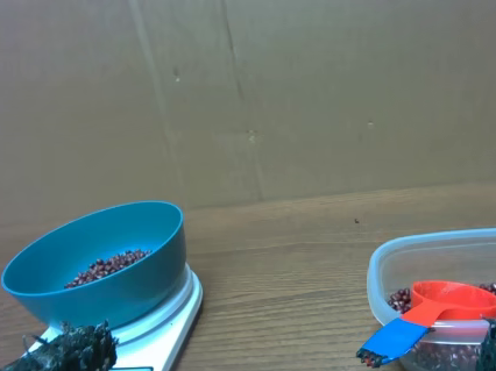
How far is the red scoop seen at (455, 302) displaced sideways from the gripper fingers, in inches? right 4.7 inches
For alignment with the teal bowl seen at (134, 226), is a rightward move of the end effector required? (Y/N) N
How far from the tips of my gripper is the white scale seen at (153, 337), in inches? 11.7 inches
How far away along the pointing direction is the red scoop seen at (455, 302) from the gripper fingertips, in inches? 6.3 inches
Going 20 inches along the direction the fingers point: short of the teal bowl seen at (134, 226) still? (Y/N) N
